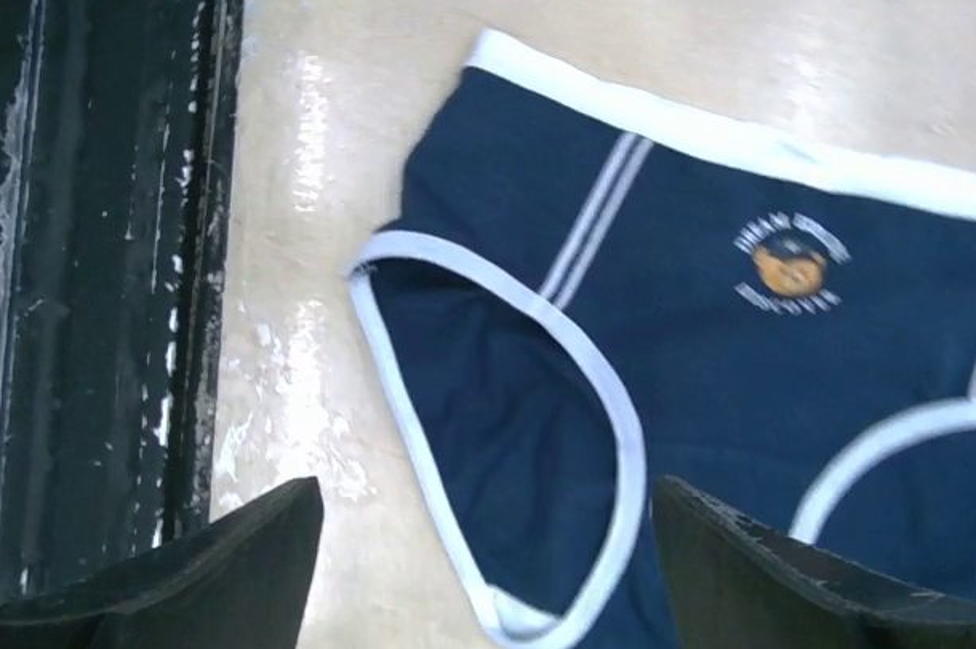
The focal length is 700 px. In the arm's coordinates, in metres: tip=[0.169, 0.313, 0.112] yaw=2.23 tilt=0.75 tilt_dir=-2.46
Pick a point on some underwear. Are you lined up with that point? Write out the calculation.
Underwear: pixel (732, 307)
Spot straight below the gripper: (493, 408)
Offset right in the picture ≈ 0.085 m
Offset up in the picture ≈ 0.036 m
Picture right, in the arm's axes = (cos(yaw), sin(yaw)) = (cos(2.23), sin(2.23)) = (-0.612, 0.790)
Picture up, in the arm's axes = (-sin(yaw), cos(yaw)) = (-0.790, -0.612)
Move = offset right × picture right + offset up × picture up = 0.085 × (-0.612, 0.790) + 0.036 × (-0.790, -0.612) = (-0.080, 0.045) m
Goal = tip + move = (0.169, 0.313) + (-0.080, 0.045) = (0.089, 0.358) m
Distance to move = √((-0.080)² + 0.045²) = 0.092 m
Lined up (within 0.02 m)? 0.092 ≥ 0.02, so no
